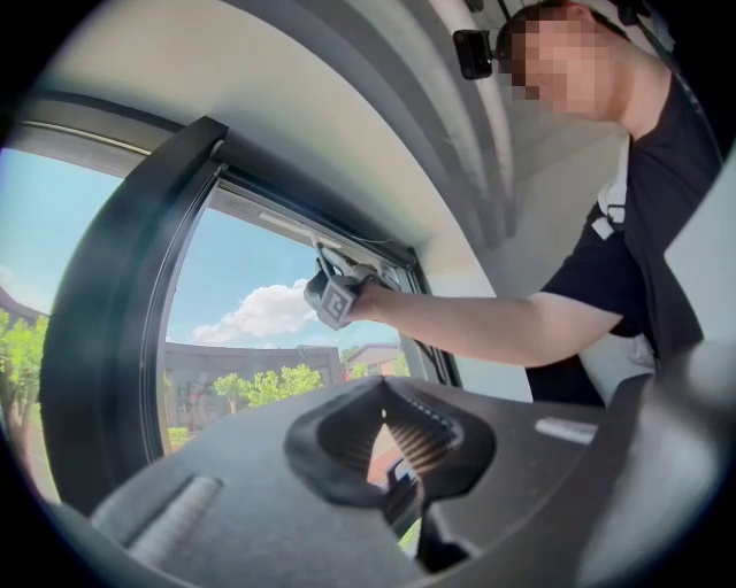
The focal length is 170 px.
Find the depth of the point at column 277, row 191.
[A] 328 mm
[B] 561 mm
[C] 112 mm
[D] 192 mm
A
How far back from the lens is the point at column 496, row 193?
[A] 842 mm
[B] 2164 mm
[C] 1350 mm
A
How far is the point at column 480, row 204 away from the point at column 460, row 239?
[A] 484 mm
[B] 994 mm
A
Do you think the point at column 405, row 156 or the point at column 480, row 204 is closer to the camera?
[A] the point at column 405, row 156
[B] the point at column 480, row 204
A
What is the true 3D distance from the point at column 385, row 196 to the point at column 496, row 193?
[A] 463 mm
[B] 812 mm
B
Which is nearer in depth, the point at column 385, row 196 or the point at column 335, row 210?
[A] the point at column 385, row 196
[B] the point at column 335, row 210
B
